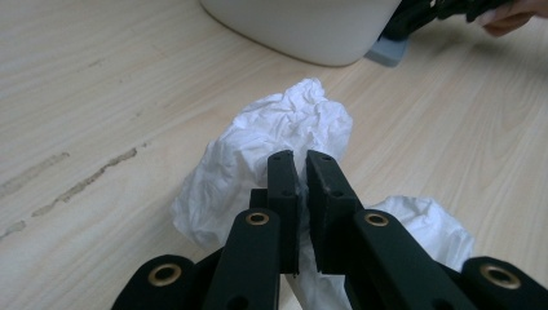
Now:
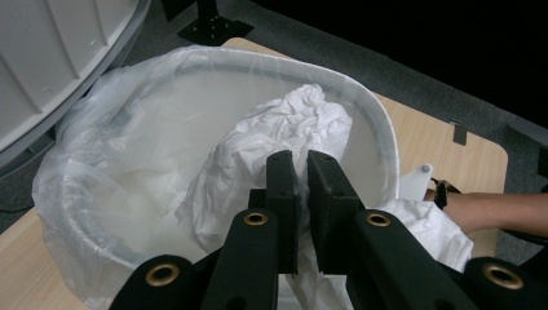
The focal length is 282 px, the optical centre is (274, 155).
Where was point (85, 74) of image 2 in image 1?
out of view
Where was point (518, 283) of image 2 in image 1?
on the gripper
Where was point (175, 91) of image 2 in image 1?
out of view
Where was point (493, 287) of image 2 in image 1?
on the gripper
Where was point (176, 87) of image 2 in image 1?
out of view
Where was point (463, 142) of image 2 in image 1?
out of view
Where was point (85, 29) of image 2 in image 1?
out of view
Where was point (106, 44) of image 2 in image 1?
out of view
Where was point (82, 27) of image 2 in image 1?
out of view
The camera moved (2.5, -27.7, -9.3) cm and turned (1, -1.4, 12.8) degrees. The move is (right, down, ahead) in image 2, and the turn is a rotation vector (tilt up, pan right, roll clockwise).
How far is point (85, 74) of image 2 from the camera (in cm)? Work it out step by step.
In image 1: out of view, so can't triangulate
Depth by eye ≈ 18.0 cm
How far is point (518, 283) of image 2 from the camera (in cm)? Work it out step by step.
In image 1: it moves with the camera, so can't triangulate
Depth by eye ≈ 5.3 cm
